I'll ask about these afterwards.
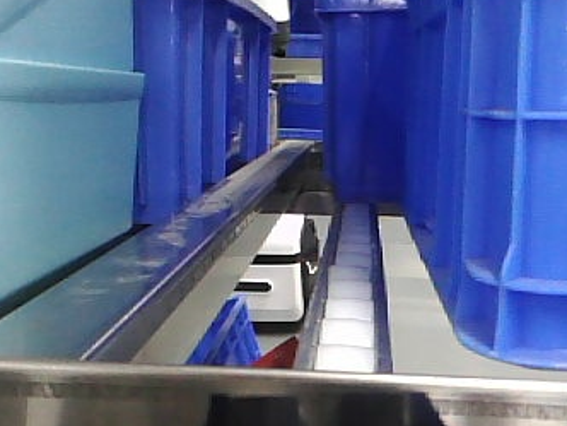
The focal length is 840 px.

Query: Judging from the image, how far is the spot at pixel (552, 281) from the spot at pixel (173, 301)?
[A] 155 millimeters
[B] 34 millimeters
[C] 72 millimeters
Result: A
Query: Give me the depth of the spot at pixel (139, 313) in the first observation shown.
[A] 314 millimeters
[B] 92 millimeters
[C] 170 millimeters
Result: A
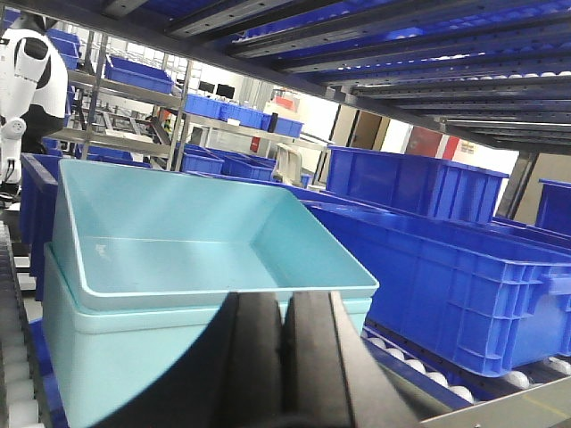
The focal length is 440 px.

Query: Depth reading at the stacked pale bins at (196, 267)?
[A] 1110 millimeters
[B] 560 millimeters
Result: B
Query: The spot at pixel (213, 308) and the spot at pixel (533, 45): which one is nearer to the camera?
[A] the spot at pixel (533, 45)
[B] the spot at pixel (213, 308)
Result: B
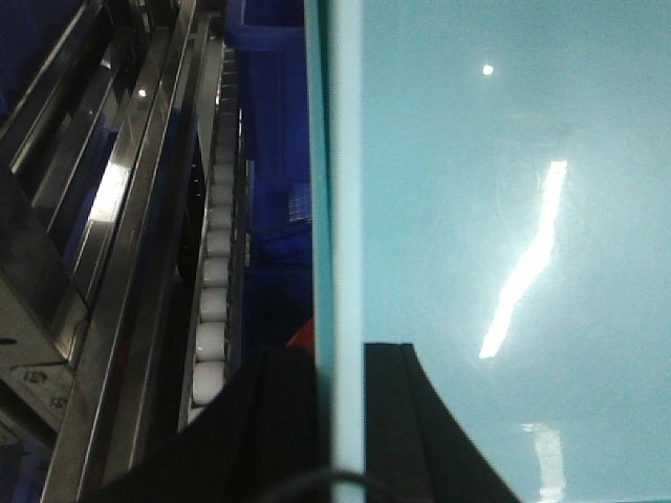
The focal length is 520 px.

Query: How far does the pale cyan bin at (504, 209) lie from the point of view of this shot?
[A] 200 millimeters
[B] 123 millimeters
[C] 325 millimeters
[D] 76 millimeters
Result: A
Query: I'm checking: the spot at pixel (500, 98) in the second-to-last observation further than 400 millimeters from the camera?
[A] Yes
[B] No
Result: A
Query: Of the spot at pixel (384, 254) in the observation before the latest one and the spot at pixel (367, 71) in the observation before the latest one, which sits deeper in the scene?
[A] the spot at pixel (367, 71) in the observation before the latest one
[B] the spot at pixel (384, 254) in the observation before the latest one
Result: A
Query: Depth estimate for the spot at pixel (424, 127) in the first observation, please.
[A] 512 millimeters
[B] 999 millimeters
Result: A
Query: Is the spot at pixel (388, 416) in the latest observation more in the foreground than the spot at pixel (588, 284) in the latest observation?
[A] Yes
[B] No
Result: A
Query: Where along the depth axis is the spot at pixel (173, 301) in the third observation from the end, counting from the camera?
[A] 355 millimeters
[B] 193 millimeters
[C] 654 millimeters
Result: A
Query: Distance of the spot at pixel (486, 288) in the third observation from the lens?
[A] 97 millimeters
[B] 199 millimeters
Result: B
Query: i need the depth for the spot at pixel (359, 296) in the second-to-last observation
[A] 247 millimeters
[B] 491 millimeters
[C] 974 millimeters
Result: B
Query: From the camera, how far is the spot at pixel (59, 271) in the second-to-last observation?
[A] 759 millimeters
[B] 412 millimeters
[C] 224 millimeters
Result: B
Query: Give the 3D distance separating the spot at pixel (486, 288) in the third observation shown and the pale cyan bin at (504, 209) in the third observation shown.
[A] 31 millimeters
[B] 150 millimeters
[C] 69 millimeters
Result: A
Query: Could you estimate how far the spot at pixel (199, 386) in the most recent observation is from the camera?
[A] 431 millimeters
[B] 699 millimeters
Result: A
